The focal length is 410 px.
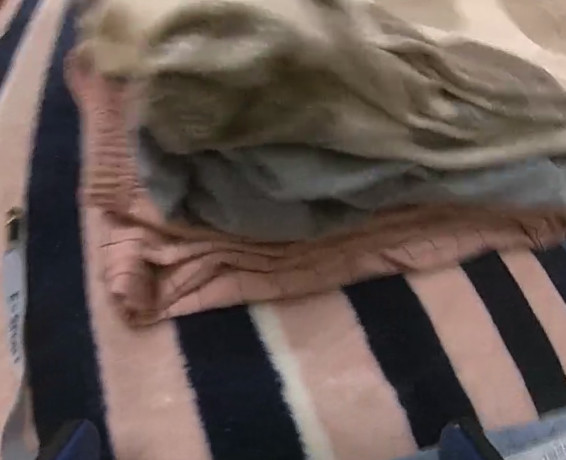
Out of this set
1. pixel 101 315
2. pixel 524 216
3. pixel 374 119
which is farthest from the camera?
pixel 524 216

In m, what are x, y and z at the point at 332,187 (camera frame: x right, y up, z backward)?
(0.015, 0.013, -0.120)

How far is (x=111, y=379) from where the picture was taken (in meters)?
0.132

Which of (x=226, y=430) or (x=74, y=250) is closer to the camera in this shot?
(x=226, y=430)

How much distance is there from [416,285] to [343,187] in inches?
3.08

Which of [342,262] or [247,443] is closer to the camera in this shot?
[247,443]

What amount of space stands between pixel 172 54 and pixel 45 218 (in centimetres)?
14.5

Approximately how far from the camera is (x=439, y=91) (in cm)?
11.5

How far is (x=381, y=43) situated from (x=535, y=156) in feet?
0.343

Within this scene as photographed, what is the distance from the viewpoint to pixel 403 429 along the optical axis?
0.134 m

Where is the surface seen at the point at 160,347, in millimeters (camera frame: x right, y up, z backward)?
(-47, -44, -143)

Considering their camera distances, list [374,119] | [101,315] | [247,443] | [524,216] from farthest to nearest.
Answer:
[524,216], [101,315], [247,443], [374,119]

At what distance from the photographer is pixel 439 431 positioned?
13.5 cm

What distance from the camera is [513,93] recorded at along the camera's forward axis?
132 mm

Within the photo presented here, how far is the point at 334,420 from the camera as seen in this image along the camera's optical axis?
134 millimetres

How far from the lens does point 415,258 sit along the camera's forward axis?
17.0cm

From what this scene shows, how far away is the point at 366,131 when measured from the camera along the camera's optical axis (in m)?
0.106

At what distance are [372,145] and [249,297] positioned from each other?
3.00 inches

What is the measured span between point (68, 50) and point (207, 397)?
29.7cm

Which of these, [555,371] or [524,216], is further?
[524,216]

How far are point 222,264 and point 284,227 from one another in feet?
0.091

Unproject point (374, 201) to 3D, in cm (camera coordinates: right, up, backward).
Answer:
(3.2, 1.0, -13.9)

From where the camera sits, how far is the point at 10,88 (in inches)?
9.53
